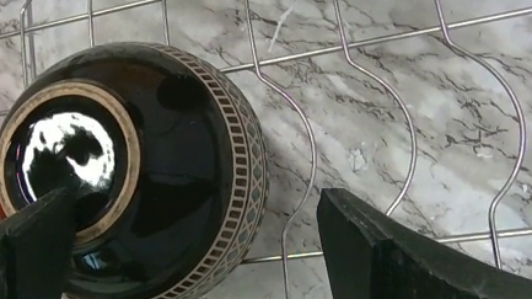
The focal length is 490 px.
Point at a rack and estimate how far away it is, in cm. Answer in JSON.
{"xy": [30, 17], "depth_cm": 29.8}
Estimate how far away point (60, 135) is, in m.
0.160
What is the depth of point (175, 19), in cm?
27.1
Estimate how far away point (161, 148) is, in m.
0.158
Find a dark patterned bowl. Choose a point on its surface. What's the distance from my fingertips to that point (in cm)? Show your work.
Where the fingertips would meet: pixel (197, 196), depth ≈ 14.9 cm
Dark patterned bowl: pixel (136, 127), depth ≈ 15.7 cm
Ahead = object depth − fingertip depth = 15.7 − 14.9 = 0.8 cm
Right of the fingertips ≈ -2.0 cm
Down from the fingertips ≈ -2.1 cm
Distance = √(ahead² + right² + down²) = √(0.8² + (-2.0)² + (-2.1)²) = 3.0 cm
